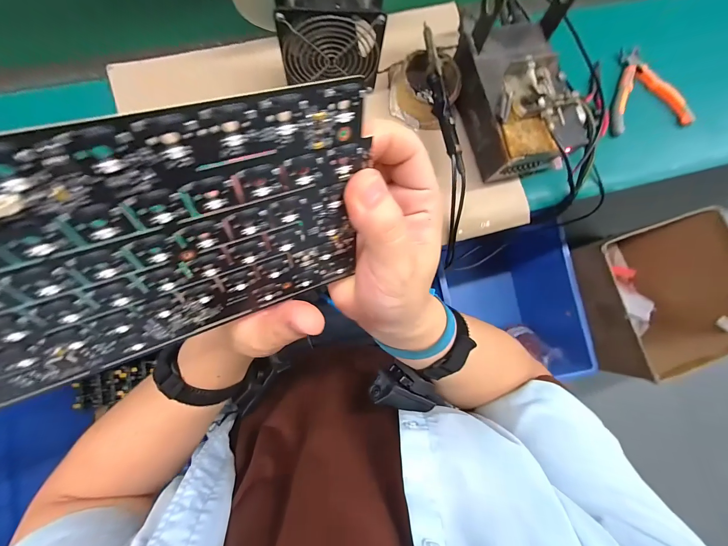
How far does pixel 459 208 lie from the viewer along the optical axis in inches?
15.73

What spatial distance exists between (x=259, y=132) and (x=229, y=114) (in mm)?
12

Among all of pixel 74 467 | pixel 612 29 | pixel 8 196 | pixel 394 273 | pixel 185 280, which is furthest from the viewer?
pixel 612 29

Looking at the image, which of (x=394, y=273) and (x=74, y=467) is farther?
(x=74, y=467)

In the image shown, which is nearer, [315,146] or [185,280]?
[315,146]

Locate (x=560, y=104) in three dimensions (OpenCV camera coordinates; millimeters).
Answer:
(233, -199, 363)

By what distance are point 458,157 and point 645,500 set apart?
35.5 centimetres

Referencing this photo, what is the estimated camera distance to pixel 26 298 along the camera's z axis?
11.4 centimetres

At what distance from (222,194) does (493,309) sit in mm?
1282

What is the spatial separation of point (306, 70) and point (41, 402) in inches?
36.11

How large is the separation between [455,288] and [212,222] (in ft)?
4.308

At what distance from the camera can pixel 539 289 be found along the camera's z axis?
1053 mm

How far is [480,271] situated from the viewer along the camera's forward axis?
1.266 metres

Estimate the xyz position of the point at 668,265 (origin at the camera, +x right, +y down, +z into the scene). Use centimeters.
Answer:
(112.0, -2.7, 112.6)

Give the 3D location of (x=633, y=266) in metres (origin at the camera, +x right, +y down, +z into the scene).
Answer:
(1.138, -0.029, 1.294)

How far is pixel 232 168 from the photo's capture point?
11.5 centimetres

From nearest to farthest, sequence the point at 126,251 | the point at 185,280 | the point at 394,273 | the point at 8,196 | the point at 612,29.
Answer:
the point at 8,196
the point at 126,251
the point at 185,280
the point at 394,273
the point at 612,29

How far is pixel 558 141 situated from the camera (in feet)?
1.184

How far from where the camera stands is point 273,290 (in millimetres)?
183

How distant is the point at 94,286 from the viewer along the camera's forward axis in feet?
0.407

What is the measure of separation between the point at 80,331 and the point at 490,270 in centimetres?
126.9

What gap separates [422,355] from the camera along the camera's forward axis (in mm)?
256

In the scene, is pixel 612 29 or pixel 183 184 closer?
pixel 183 184
